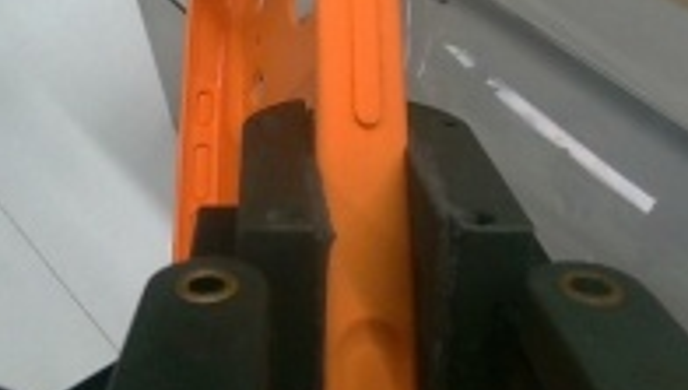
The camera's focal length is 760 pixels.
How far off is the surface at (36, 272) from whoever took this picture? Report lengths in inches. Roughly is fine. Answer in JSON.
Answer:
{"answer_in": 12}
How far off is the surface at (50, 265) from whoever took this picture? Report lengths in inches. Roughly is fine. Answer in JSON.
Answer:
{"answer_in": 12}
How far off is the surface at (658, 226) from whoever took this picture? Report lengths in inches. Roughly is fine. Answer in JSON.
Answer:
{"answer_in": 12}
